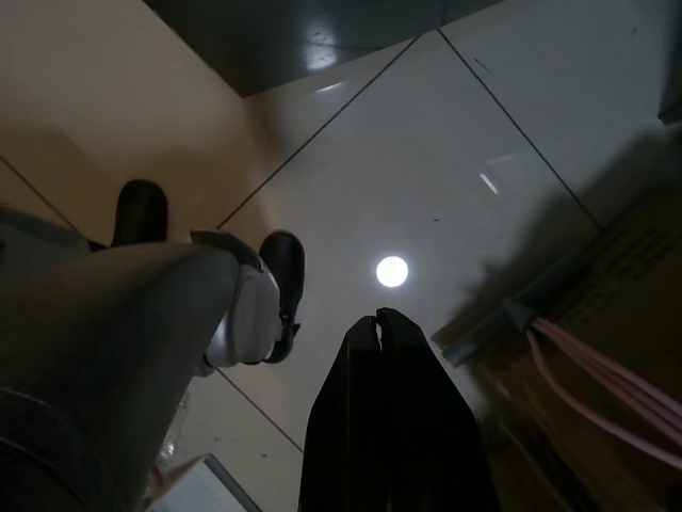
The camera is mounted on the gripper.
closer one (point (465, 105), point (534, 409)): point (534, 409)
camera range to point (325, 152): 23.2 inches
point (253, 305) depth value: 11.9 inches
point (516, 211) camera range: 23.8 inches
